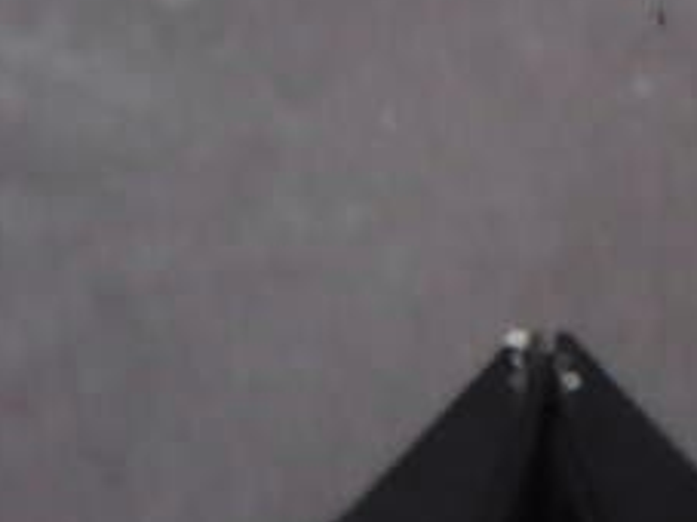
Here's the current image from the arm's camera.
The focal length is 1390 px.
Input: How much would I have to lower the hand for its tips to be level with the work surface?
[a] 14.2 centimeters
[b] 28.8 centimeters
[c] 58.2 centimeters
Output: [a] 14.2 centimeters
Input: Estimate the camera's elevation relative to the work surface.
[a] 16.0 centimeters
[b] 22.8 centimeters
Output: [b] 22.8 centimeters
